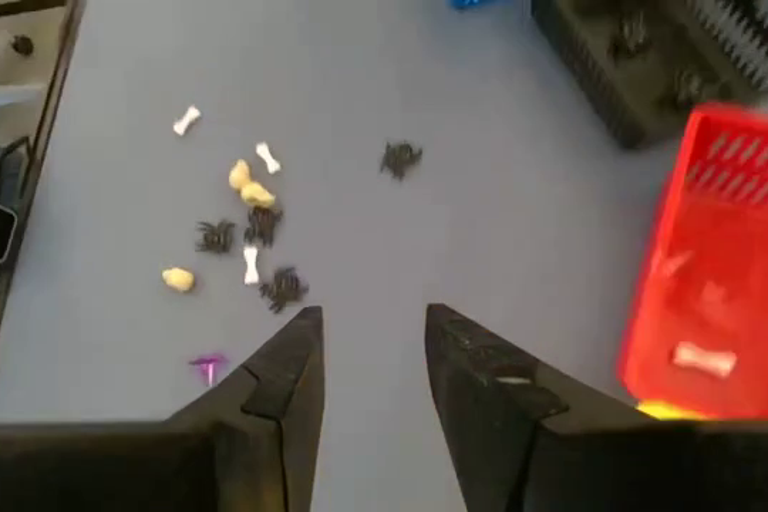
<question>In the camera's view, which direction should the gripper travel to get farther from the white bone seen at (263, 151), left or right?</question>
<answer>Right.</answer>
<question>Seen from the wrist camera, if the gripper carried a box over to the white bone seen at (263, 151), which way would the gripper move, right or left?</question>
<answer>Left.</answer>
